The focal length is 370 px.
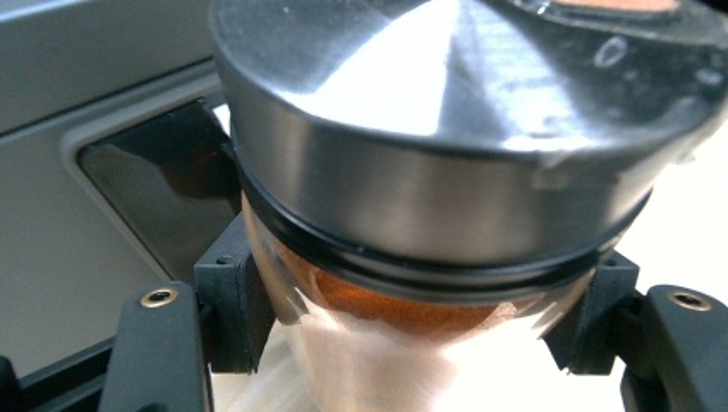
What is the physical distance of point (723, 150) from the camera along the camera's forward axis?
0.264 metres

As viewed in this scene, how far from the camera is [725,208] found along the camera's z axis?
232mm

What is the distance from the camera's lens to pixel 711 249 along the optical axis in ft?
0.708

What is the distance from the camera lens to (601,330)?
0.242 feet

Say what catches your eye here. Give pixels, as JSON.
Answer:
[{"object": "metal lid", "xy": [447, 172]}]

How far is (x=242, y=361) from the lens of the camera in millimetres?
74

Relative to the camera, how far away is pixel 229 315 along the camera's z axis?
0.072 metres
